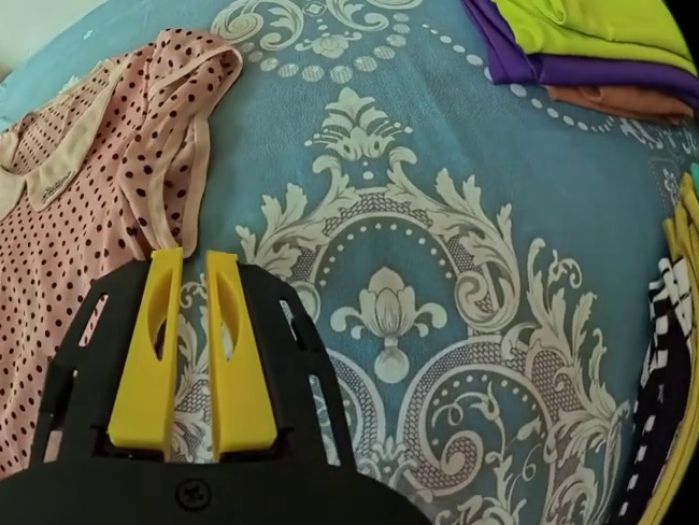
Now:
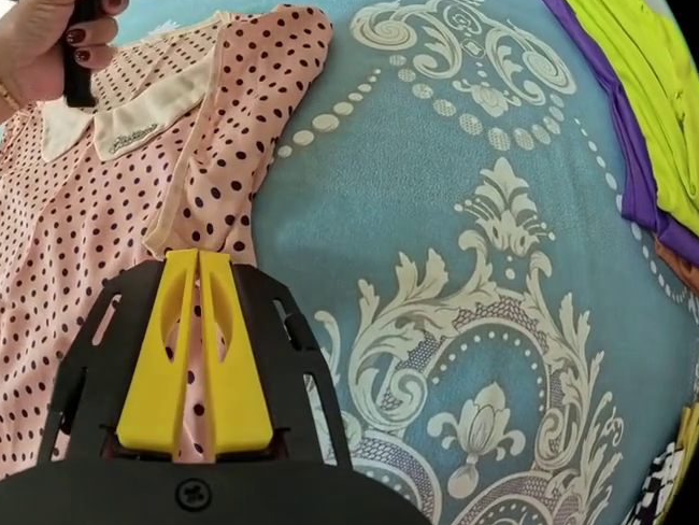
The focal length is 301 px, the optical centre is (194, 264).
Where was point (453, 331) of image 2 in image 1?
[325, 239]
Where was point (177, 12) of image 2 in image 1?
[76, 68]
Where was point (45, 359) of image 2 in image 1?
[29, 377]
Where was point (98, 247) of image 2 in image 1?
[48, 273]
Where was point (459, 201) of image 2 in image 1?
[308, 138]
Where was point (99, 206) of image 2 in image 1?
[42, 243]
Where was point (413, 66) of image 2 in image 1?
[260, 46]
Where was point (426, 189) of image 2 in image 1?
[277, 140]
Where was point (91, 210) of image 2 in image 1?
[37, 248]
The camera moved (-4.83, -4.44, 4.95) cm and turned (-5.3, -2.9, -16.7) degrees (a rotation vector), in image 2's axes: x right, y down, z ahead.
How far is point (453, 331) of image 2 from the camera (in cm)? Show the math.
In image 1: (325, 239)
Lens distortion: too large to triangulate
Estimated depth ≈ 13.1 cm
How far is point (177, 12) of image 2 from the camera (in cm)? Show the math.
In image 1: (76, 68)
Lens distortion: too large to triangulate
Estimated depth ≈ 39.1 cm
